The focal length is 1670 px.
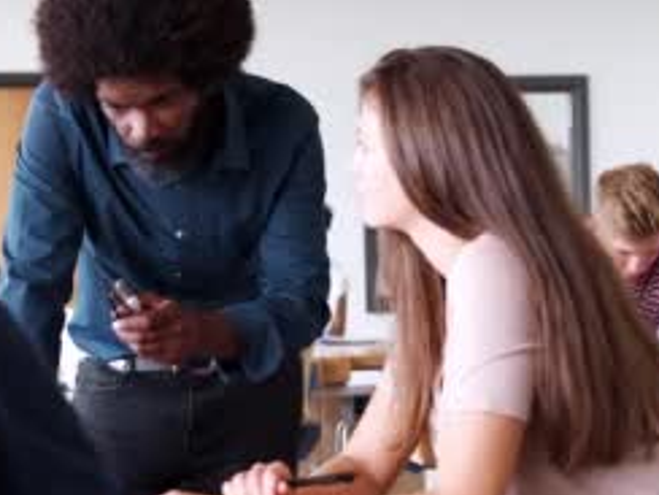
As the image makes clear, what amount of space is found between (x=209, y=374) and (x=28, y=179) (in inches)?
15.1

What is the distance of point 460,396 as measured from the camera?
1.79 meters

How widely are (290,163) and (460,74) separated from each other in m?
0.53

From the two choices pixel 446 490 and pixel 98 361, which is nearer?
pixel 446 490

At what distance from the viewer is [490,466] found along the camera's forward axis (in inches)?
69.1

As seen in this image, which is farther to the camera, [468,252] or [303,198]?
[303,198]

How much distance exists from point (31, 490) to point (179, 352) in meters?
1.32

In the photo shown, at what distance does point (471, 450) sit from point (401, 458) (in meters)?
0.47

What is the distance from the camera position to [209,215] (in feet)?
7.82

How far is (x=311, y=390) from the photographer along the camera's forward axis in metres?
5.10

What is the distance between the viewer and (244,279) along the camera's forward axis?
246 centimetres

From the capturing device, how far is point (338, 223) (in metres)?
8.87

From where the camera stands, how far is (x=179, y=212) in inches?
93.8

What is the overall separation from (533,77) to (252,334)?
22.6ft

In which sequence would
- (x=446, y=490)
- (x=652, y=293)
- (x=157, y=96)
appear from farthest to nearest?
1. (x=652, y=293)
2. (x=157, y=96)
3. (x=446, y=490)

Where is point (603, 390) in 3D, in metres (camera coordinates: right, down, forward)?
(0.30, 0.15, 1.81)

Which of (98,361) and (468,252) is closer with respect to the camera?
(468,252)

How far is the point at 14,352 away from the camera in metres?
0.86

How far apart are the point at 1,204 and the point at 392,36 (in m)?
2.23

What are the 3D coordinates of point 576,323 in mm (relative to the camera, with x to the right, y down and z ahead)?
(267, 82, 1813)

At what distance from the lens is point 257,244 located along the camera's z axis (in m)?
2.45

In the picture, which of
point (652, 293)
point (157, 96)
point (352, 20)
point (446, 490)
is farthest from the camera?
point (352, 20)

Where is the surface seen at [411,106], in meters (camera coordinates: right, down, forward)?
(0.09, -0.16, 1.93)
